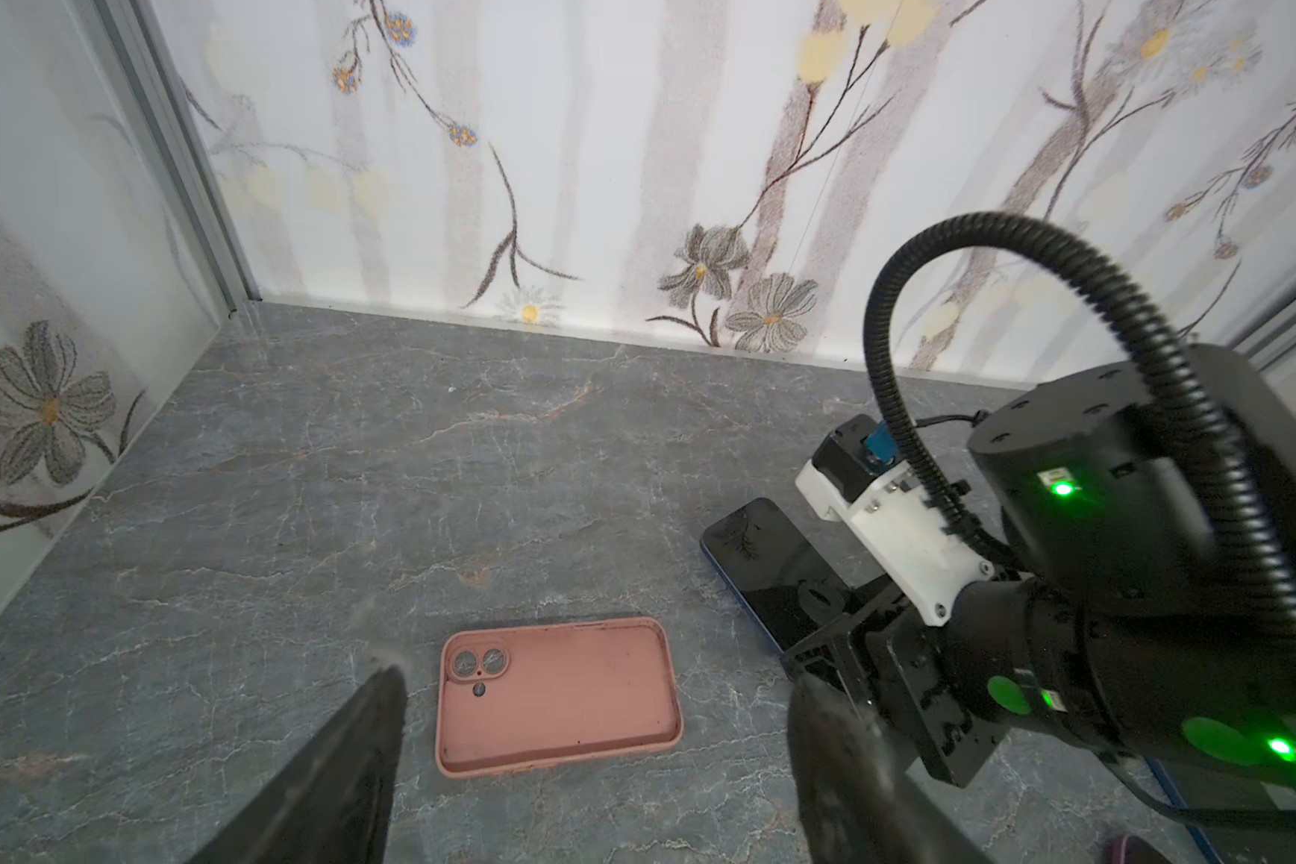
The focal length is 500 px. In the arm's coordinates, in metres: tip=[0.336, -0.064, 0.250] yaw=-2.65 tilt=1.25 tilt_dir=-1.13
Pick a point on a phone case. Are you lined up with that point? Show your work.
Phone case: at (556, 695)
Spot straight below the gripper: (519, 854)
Error right in the picture ~ 0.017 m
Error up in the picture ~ 0.074 m
Picture right, in the arm's axes = (cos(yaw), sin(yaw)) = (cos(-2.65), sin(-2.65)) = (-0.882, -0.472)
Picture up, in the arm's axes = (-sin(yaw), cos(yaw)) = (0.472, -0.882)
Move = error right * picture right + error up * picture up = 0.017 * (-0.882, -0.472) + 0.074 * (0.472, -0.882) = (0.020, -0.073) m
New position = tip + move = (0.336, -0.064) + (0.020, -0.073) = (0.356, -0.137) m
Distance to move = sqrt(0.020**2 + (-0.073)**2) = 0.076 m
Lined up (within 0.02 m)? 0.076 >= 0.02, so no
